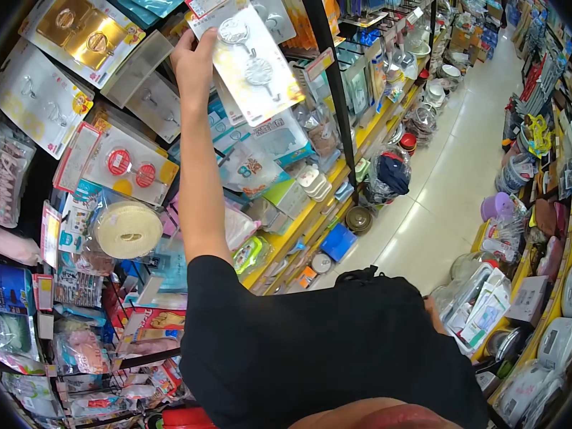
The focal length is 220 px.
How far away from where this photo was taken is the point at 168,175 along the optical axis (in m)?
0.414

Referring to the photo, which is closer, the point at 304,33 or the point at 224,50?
the point at 224,50

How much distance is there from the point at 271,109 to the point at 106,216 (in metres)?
0.329

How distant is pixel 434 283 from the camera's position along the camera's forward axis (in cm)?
122.3

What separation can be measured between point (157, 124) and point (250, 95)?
0.932 ft

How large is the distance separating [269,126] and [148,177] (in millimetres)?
355

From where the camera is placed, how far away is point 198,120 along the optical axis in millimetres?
274

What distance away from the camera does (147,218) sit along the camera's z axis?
35.3 cm

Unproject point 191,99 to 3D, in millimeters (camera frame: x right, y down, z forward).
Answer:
(-128, -156, 248)

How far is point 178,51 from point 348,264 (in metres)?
1.599

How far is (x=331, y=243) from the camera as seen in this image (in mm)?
1346

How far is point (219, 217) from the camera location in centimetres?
36.3

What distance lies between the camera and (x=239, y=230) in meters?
0.680

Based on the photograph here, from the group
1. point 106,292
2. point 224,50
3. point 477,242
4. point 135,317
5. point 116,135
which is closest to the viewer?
point 224,50

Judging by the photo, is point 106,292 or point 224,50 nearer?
point 224,50

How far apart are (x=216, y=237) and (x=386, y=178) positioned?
1.004 m

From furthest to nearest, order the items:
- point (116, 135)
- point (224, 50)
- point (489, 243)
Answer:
1. point (489, 243)
2. point (116, 135)
3. point (224, 50)

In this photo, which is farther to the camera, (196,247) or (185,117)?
(196,247)

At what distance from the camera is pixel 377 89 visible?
72.6 centimetres

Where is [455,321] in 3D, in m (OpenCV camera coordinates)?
(0.733, 0.463, 0.648)

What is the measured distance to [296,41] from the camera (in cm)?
46.0

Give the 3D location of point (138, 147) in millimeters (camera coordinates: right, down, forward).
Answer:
(-267, -121, 319)

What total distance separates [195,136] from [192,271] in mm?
205
